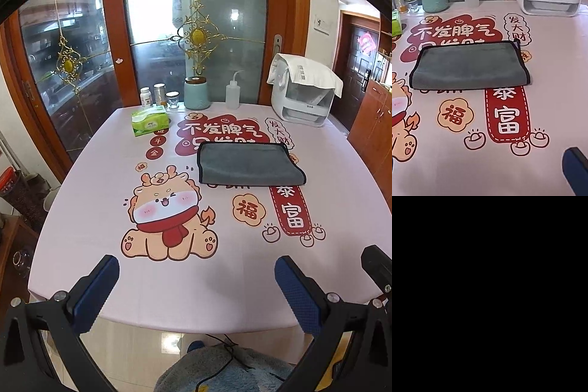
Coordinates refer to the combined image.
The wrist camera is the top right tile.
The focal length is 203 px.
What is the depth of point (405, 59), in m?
0.60
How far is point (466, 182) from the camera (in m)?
0.34
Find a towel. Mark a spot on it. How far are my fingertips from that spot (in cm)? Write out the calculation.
Where the fingertips would meet: pixel (479, 144), depth ≈ 12.9 cm
Towel: pixel (472, 67), depth ≈ 53.4 cm
Ahead = object depth - fingertip depth = 53.4 - 12.9 = 40.5 cm
Right of the fingertips ≈ -1.5 cm
Down from the fingertips ≈ -9.4 cm
Straight-line distance = √(ahead² + right² + down²) = √(40.5² + (-1.5)² + (-9.4)²) = 41.6 cm
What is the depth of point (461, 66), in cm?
54.0
